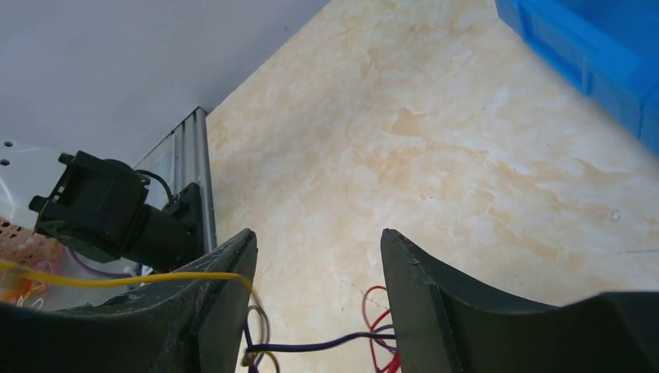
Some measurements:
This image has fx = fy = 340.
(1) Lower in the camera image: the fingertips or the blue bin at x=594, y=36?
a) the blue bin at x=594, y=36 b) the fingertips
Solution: b
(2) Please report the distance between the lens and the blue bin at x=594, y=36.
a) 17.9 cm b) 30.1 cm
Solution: a
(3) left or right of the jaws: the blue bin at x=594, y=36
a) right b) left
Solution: a
